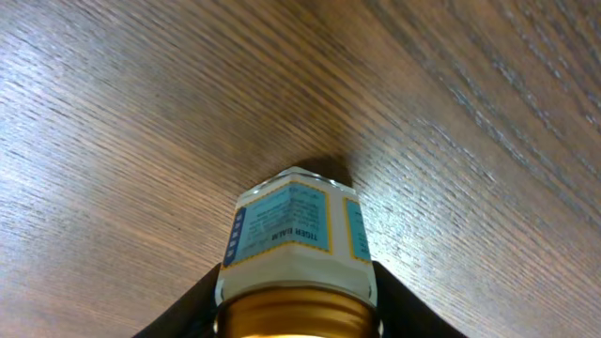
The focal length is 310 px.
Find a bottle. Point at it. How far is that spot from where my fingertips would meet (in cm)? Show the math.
Where the fingertips would meet: at (299, 278), depth ≈ 9.5 cm
Bottle: at (295, 289), depth ≈ 6.3 cm
Ahead = object depth - fingertip depth = 6.3 - 9.5 = -3.2 cm
Right of the fingertips ≈ 0.0 cm
Down from the fingertips ≈ -0.9 cm
Straight-line distance = √(ahead² + right² + down²) = √((-3.2)² + 0.0² + (-0.9)²) = 3.3 cm
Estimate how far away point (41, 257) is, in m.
0.128
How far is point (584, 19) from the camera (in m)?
0.070
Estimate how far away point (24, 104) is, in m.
0.086
